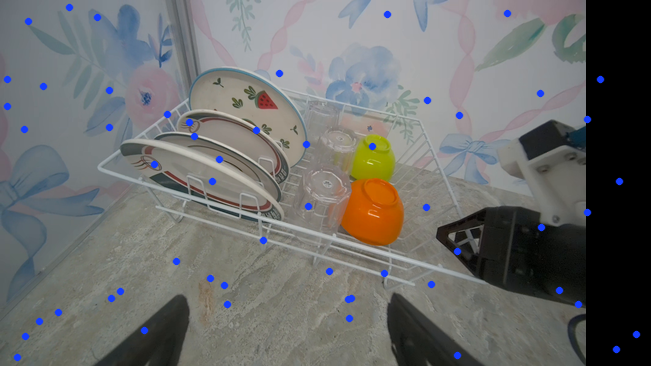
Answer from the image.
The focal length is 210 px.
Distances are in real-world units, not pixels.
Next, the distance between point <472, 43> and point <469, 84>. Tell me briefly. roughly 0.070 metres
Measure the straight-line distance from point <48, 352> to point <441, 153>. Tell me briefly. Around 0.736 metres, point to point.
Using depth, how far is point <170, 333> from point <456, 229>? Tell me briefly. ~0.290 metres
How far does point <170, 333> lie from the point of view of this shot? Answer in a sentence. I'd estimate 0.079 metres.
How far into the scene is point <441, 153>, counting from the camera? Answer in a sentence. It's roughly 0.503 metres from the lens.
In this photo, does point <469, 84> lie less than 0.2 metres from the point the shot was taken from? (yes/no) no
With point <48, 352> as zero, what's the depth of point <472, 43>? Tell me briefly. Just about 0.152 metres.
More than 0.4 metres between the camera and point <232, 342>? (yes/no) no
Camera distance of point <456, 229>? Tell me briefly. Depth: 0.239 metres.
